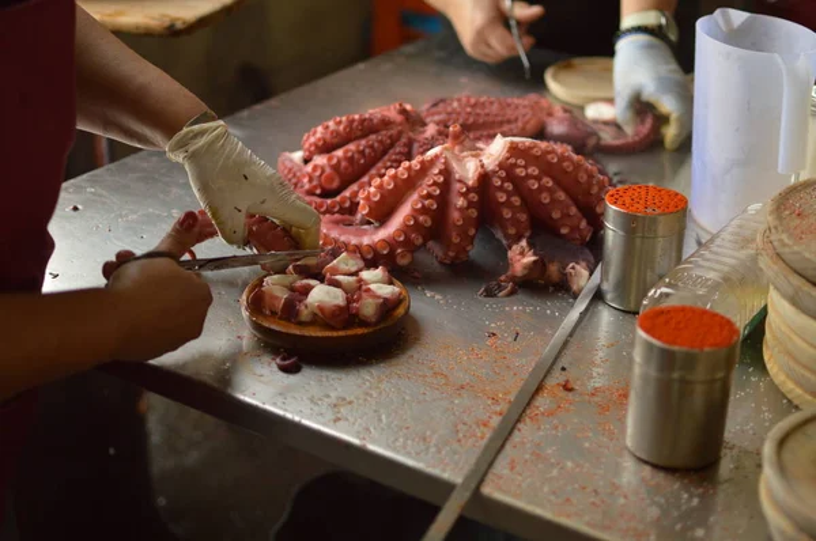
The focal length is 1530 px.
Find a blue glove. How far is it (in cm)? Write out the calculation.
Location: (652, 86)
Edge pixels: (626, 36), (682, 143)
Span in the image = √((682 − 626)² + (143 − 36)²) = 121 px
Physical span ≈ 14.6 cm
Depth = focal length × physical span / span in the image = 1530 × 14.6 / 121 = 184.6 cm
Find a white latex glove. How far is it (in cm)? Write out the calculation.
Location: (240, 185)
Edge pixels: (174, 136), (317, 246)
Span in the image = √((317 − 174)² + (246 − 136)²) = 180 px
Physical span ≈ 17.5 cm
Depth = focal length × physical span / span in the image = 1530 × 17.5 / 180 = 148.8 cm
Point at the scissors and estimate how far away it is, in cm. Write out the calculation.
Location: (234, 260)
Edge pixels: (120, 265), (320, 253)
Span in the image = √((320 − 120)² + (265 − 253)²) = 200 px
Physical span ≈ 19.1 cm
Depth = focal length × physical span / span in the image = 1530 × 19.1 / 200 = 146.1 cm
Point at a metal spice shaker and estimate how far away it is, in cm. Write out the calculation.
Location: (680, 394)
Edge pixels: (665, 466), (698, 307)
Span in the image = √((698 − 665)² + (466 − 307)²) = 162 px
Physical span ≈ 12.7 cm
Depth = focal length × physical span / span in the image = 1530 × 12.7 / 162 = 119.9 cm
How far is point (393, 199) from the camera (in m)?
1.516
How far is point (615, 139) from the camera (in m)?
1.846
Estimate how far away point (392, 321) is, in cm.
138.1
